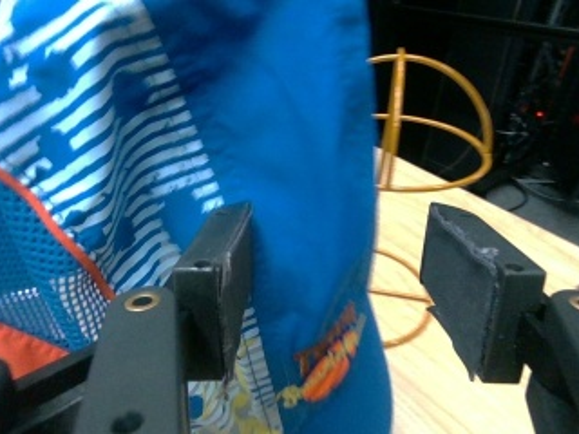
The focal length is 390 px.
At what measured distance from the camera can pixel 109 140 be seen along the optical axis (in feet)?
0.344

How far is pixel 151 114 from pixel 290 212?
50 mm

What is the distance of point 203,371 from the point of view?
76 mm

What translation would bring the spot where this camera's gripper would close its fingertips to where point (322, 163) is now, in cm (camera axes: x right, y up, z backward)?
(-0.1, 2.3, -0.9)

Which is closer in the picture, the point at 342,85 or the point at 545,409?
the point at 545,409

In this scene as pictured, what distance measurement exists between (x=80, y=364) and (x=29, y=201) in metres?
0.059

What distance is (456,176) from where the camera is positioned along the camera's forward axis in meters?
1.674

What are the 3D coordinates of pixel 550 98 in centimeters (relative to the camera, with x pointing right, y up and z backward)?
(124.8, 56.6, -183.1)

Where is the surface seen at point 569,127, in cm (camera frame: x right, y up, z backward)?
(125.9, 40.4, -172.5)

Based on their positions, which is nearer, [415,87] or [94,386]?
[94,386]

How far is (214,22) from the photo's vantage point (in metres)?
0.108

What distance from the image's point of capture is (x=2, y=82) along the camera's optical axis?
9.8cm

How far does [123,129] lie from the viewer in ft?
0.359

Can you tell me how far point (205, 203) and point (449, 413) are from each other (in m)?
0.305

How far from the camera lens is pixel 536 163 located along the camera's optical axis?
200.4 cm

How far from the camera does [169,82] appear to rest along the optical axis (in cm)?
11.2

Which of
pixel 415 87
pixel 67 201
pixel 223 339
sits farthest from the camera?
pixel 415 87

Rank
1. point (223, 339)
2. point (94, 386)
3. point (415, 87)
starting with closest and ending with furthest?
point (94, 386), point (223, 339), point (415, 87)

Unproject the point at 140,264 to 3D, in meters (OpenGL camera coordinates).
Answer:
(-0.047, -0.015, -0.126)

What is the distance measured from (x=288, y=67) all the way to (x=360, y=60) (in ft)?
0.070

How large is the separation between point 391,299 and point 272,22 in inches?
14.60

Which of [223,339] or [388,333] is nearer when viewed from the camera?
[223,339]

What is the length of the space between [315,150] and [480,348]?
0.070 metres

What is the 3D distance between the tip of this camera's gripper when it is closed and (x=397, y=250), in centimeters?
41.7

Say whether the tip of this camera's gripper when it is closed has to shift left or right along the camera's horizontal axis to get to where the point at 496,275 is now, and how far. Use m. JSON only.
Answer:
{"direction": "right", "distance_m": 0.027}

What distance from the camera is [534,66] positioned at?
178.5cm

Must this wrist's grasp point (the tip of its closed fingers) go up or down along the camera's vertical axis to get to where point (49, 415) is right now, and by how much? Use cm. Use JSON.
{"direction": "down", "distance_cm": 2.5}
